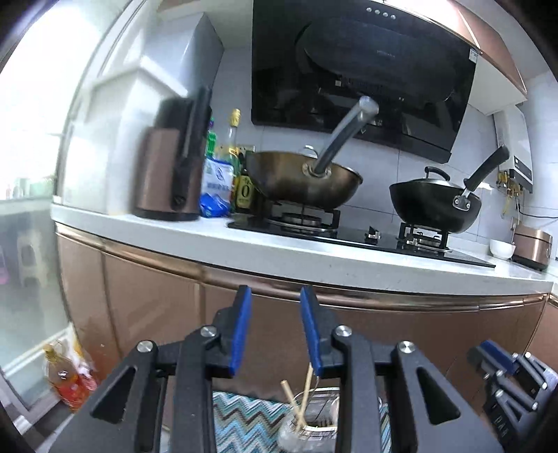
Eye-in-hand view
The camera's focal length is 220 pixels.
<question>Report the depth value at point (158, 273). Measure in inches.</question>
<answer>Around 13.4 inches</answer>
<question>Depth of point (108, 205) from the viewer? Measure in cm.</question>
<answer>Around 33.9 centimetres</answer>
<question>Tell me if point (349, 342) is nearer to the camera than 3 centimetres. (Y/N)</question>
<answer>N</answer>
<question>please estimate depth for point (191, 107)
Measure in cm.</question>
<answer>Around 32.9 centimetres</answer>
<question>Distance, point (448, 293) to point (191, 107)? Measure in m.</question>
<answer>Around 0.583 metres</answer>
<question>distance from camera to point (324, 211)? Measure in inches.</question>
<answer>Around 23.8 inches</answer>
